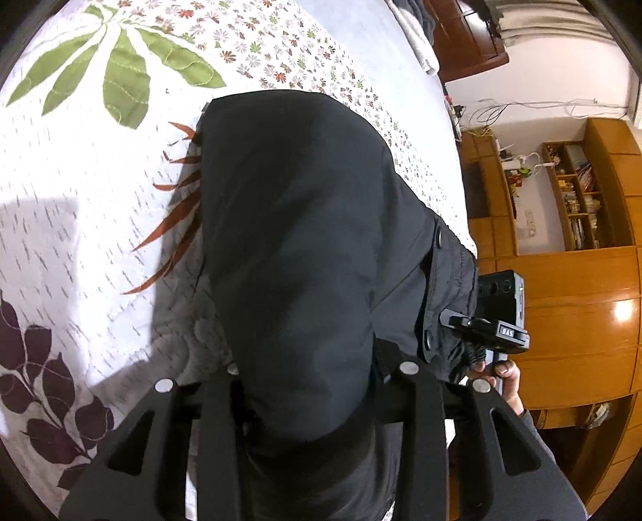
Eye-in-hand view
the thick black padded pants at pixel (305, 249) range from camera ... 0.085 meters
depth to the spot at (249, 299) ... 0.084 meters
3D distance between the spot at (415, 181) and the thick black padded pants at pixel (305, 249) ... 0.313 meters
